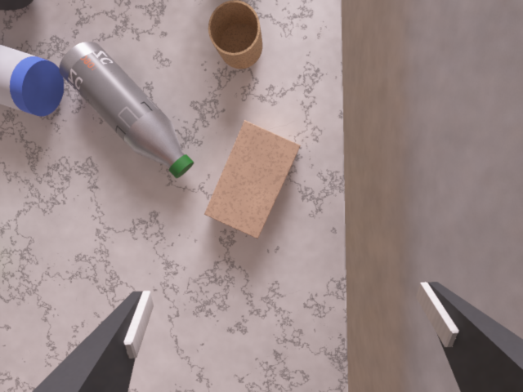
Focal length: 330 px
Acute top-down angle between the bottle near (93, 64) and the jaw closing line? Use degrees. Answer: about 48 degrees
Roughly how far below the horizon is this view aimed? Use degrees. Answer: about 83 degrees
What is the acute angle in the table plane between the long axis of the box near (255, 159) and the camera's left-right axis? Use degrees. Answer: about 66 degrees
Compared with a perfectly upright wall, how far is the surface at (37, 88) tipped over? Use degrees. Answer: about 0 degrees
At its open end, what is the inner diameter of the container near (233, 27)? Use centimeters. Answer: about 5 cm
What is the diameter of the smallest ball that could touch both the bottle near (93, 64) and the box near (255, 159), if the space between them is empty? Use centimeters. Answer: about 4 cm
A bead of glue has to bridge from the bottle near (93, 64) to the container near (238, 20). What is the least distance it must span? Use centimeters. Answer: about 10 cm
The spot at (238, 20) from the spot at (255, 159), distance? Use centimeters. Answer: about 17 cm
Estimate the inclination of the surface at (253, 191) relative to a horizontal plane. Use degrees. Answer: about 0 degrees
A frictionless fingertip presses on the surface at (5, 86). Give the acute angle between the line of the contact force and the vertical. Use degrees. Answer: about 19 degrees
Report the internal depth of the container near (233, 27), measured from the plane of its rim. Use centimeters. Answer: about 5 cm
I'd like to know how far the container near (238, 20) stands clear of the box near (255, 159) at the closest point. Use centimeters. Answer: about 7 cm
